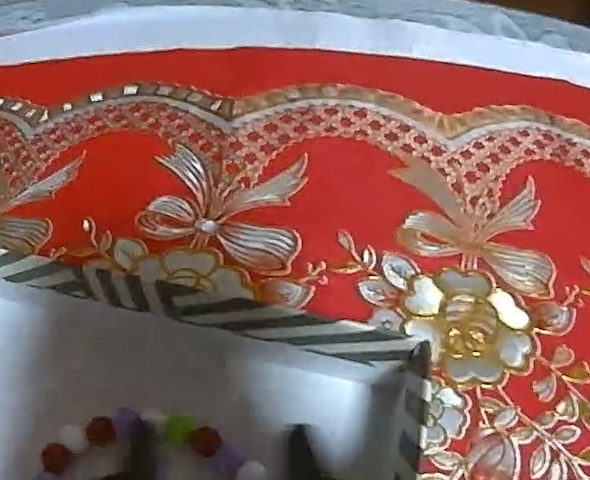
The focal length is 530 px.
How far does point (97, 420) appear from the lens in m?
0.156

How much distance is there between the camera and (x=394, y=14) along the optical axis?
32.6cm

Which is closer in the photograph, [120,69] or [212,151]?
[212,151]

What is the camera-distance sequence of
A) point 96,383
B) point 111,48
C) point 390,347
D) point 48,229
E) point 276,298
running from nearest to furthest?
point 390,347 < point 96,383 < point 276,298 < point 48,229 < point 111,48

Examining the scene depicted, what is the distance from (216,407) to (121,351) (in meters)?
0.040

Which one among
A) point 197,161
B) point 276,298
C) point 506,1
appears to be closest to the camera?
point 276,298

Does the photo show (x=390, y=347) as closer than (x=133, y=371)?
Yes

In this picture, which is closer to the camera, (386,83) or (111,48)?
(386,83)

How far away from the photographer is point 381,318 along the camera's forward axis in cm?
19.0

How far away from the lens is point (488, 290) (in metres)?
0.197

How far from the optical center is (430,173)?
9.23 inches

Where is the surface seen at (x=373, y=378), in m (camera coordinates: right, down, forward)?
(0.026, 0.044, 0.164)

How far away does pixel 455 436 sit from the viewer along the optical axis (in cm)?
16.3

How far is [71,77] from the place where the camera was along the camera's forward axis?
28.8cm

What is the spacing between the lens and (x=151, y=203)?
223mm

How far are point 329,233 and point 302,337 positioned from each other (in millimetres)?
67

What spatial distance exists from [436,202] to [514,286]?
0.163 feet

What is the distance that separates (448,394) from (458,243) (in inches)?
2.60

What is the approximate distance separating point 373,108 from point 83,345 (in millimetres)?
179

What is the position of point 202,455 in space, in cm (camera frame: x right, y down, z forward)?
(-2.8, 6.7, 15.4)

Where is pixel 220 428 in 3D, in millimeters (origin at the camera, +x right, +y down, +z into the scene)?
(-23, 60, 160)

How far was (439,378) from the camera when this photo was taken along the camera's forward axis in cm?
17.6

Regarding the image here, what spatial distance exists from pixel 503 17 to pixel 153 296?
317mm
